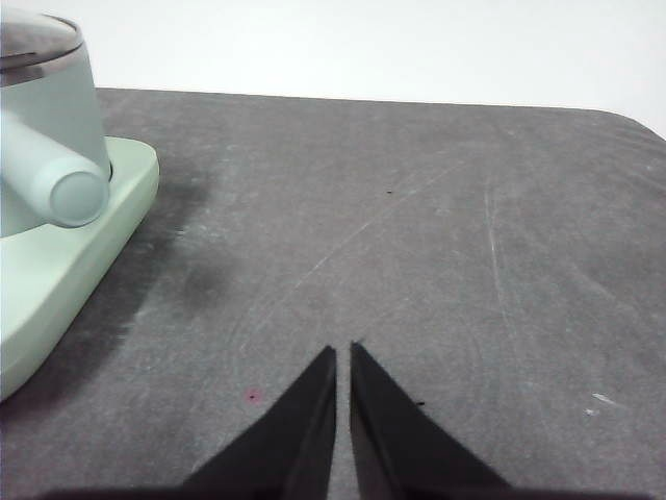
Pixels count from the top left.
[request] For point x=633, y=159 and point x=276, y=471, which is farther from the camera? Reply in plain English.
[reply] Ranking point x=633, y=159 and point x=276, y=471 by depth, the farther comes out as point x=633, y=159.
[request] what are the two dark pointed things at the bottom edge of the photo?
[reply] the gripper's fingers
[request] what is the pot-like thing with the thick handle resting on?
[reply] it's sitting on a pale green base with rounded corners.
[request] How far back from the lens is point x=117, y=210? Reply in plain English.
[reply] The camera is separated from point x=117, y=210 by 0.299 m.
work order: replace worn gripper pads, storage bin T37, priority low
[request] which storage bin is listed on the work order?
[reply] T37
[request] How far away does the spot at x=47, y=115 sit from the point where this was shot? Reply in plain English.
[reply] The spot at x=47, y=115 is at a depth of 0.255 m.
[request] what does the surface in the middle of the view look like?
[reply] dark grey, scuffed tabletop
